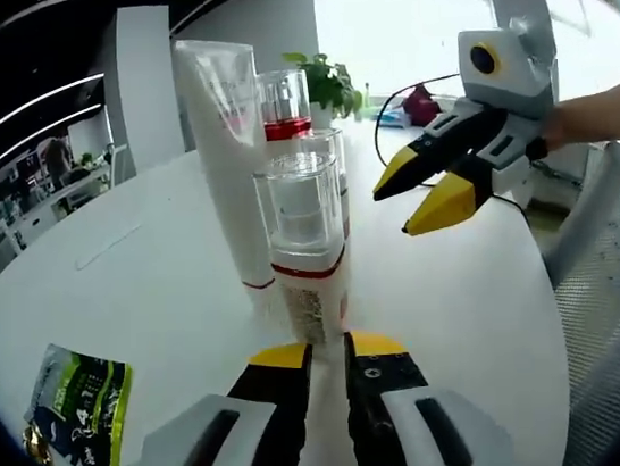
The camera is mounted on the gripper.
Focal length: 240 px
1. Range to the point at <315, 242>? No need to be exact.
approximately 8cm
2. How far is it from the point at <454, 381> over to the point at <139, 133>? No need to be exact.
approximately 287cm
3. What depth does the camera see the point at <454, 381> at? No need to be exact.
approximately 11cm
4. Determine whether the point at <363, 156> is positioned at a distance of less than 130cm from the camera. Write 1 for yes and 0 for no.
1
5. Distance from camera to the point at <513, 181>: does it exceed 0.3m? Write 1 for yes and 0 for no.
0
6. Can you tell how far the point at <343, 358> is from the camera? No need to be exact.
approximately 14cm
